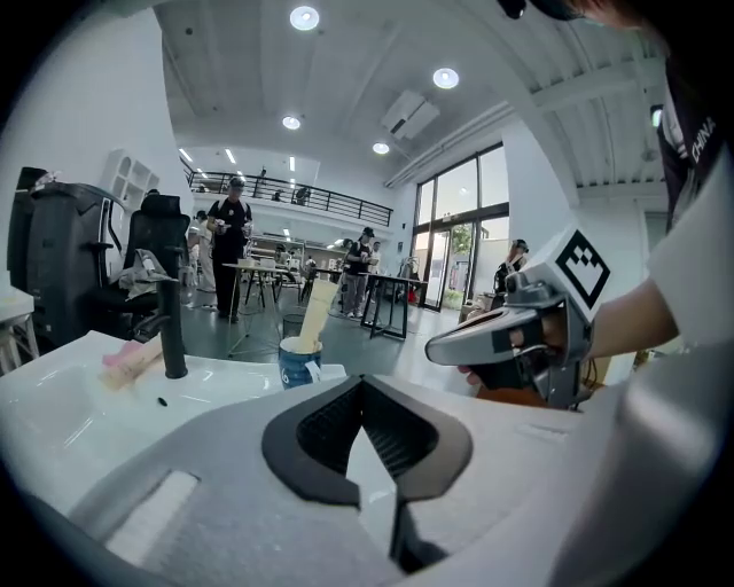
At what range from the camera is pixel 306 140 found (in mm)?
4601

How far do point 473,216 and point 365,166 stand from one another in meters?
4.266

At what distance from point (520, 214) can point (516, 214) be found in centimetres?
7.0

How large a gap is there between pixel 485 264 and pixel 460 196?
80.68 inches

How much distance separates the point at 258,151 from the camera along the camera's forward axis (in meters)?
4.528

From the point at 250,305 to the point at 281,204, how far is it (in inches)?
157.95

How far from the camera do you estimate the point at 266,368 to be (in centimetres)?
31.2

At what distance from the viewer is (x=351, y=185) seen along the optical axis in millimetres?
5681

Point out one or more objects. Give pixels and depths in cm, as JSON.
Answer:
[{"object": "cup", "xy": [301, 361], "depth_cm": 24.4}]

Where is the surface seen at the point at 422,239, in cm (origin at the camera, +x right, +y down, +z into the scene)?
(182.1, -168.2, 526.1)

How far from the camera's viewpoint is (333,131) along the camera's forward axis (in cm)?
448.1

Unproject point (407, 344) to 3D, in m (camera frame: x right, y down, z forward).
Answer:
(0.492, 0.622, 1.948)

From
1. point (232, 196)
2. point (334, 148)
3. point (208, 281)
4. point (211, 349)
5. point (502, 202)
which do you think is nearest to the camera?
point (211, 349)

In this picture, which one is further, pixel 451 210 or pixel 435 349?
pixel 451 210

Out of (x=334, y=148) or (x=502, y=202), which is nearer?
(x=502, y=202)

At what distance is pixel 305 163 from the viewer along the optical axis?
507.5 cm

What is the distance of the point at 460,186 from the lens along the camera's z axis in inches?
156.64

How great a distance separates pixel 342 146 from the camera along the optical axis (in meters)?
4.969
